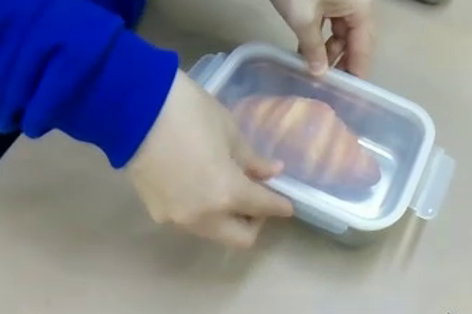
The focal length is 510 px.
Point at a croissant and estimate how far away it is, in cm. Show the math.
Location: (296, 130)
Endpoints: (250, 96), (370, 186)
Span in the image = sqrt((370 - 250)^2 + (186 - 96)^2) = 150 px
Physical span ≈ 13.3 cm
Distance from the camera = focal length * physical span / span in the image = 510 * 13.3 / 150 = 45.2 cm
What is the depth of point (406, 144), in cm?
43.8
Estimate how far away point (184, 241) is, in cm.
41.3
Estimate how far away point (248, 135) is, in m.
0.440
